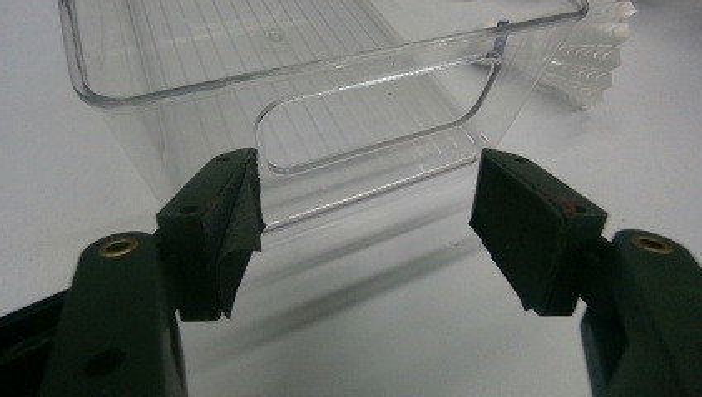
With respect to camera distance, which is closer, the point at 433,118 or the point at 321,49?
the point at 433,118

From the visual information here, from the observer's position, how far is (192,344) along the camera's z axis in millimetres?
127

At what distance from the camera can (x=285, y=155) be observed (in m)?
0.175

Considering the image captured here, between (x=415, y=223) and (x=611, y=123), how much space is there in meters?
0.148

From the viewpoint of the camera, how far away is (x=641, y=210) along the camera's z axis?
181 mm

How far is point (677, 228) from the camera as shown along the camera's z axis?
0.578ft

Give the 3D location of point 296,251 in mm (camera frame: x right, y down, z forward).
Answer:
(-22, 22, 150)

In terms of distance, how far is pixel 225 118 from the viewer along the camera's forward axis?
0.094 m

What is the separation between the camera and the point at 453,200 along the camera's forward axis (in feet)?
0.567

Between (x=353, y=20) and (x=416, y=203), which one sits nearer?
(x=416, y=203)

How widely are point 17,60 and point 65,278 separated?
14.2cm

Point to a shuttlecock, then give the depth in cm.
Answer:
[591,67], 18.7 cm

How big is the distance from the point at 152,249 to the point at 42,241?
0.354 ft

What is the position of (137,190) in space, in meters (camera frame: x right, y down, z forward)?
(-0.094, -0.004, 0.158)

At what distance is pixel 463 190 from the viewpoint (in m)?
0.177

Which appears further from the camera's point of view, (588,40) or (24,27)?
(24,27)

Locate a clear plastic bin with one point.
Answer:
(167,90)

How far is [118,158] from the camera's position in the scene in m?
0.166

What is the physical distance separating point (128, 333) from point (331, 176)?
0.403 feet
